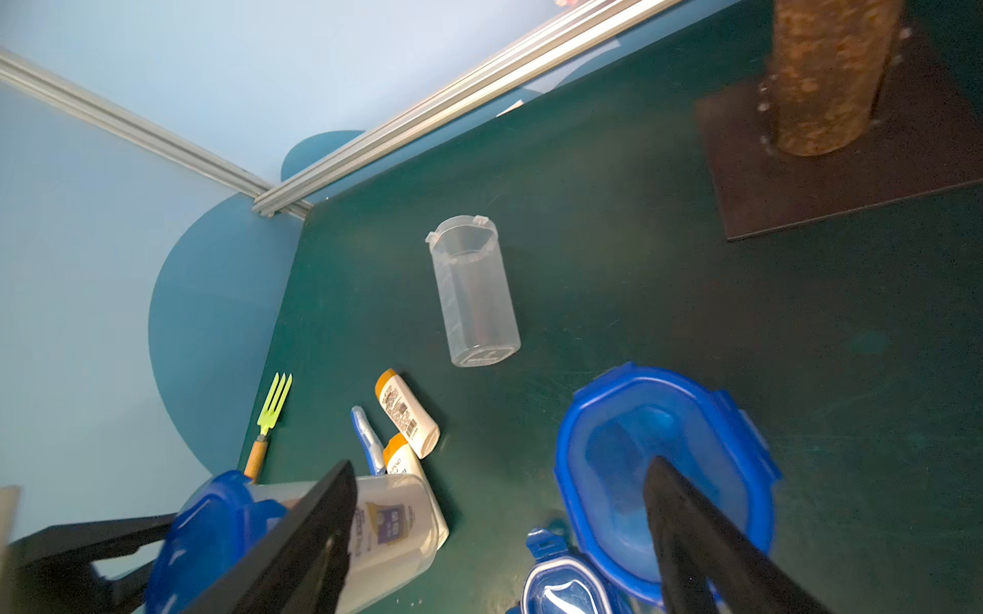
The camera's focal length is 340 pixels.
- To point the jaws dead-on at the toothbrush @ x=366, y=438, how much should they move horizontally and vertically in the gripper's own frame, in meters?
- left 0.169 m, down 0.280 m
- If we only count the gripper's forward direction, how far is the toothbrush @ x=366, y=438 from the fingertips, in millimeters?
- ~258 mm
